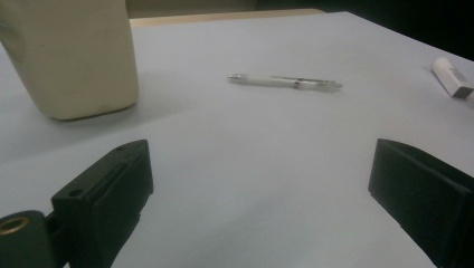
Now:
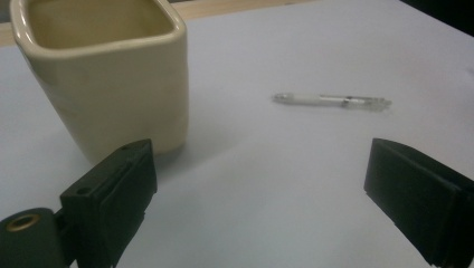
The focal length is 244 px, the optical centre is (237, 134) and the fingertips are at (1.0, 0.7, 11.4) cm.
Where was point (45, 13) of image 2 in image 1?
out of view
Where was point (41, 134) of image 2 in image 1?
[2, 95]
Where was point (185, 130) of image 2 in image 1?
[135, 94]
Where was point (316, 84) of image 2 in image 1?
[271, 70]
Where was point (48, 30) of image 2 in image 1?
out of view
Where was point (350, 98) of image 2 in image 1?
[301, 80]
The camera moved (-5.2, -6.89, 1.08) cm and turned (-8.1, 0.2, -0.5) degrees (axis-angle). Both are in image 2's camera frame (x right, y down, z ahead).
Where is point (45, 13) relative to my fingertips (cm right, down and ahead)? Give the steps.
Same point in image 1: out of view, so can't triangulate
Depth by eye: about 14.8 cm
Right of the camera: about -11.8 cm
Down from the camera: about -7.4 cm
From the fingertips = (right, down, depth) - fingertips = (-11.8, -7.4, 14.8) - (1.0, 0.7, 11.4) = (-12.8, -8.1, 3.4) cm
If I closed now, would that point be between the fingertips? no
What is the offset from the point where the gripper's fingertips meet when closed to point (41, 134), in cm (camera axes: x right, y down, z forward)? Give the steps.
Same point in image 1: (2, 95)
Lens distortion: small
Without the rotation = (2, 95) rotated by (8.1, -0.2, 0.5) degrees = (-7, 56)
Disparity in y = 56 - 134 = -78 px
Pixels from centre = 56 - 134 = -78 px
Depth = (focal length * move down - pixels from centre * move ahead) / disparity = (244 * (-6.89) - (-78) * 1.08) / (-78) = (-1681.16 - (-84.24)) / (-78) = -1596.92 / (-78) = 20.5 cm
Right of the camera: about -16.7 cm
Down from the camera: about 0.0 cm
From the fingertips = (right, down, depth) - fingertips = (-16.7, 0.0, 20.5) - (1.0, 0.7, 11.4) = (-17.7, -0.7, 9.1) cm
If I closed now, would that point be between the fingertips? no
